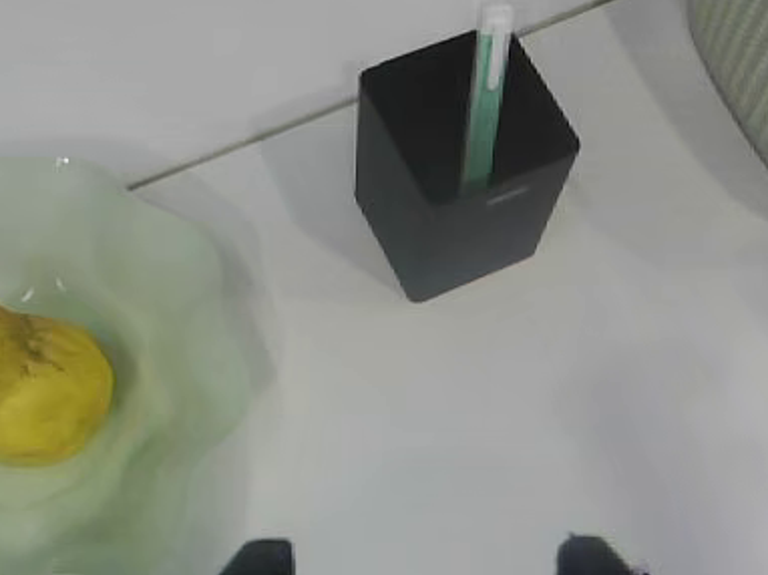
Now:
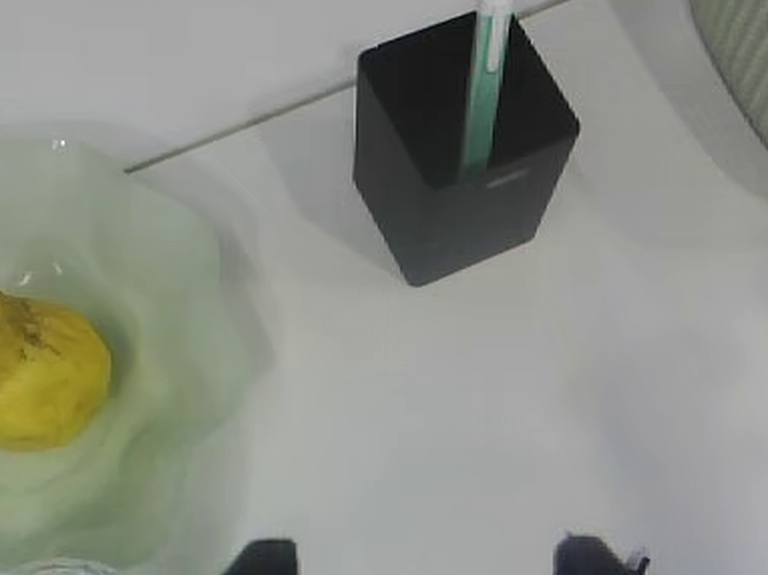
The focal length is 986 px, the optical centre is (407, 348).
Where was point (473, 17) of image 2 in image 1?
[473, 35]
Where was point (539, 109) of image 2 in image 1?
[539, 127]
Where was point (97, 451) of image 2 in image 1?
[98, 466]
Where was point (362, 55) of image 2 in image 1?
[364, 73]
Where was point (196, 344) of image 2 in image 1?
[197, 360]
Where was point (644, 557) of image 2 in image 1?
[645, 573]
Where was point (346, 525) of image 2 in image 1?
[347, 541]
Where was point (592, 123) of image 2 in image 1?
[591, 141]
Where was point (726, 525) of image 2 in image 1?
[727, 541]
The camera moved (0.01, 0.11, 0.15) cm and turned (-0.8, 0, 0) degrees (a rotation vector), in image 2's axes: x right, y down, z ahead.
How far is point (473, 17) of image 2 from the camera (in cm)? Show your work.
Match in image 1: (473, 35)
Lens distortion: small
Without the rotation = (473, 35) rotated by (0.8, 0, 0) degrees = (473, 20)
Shift in y = 20 - 17 = 3 px, too small to triangulate
Depth by eye ≈ 43.8 cm
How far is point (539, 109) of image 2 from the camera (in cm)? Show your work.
Match in image 1: (539, 127)
Lens distortion: small
Without the rotation = (539, 127) rotated by (0.8, 0, 0) degrees = (539, 112)
Shift in y = 112 - 109 = 3 px, too small to triangulate
Depth by eye ≈ 42.3 cm
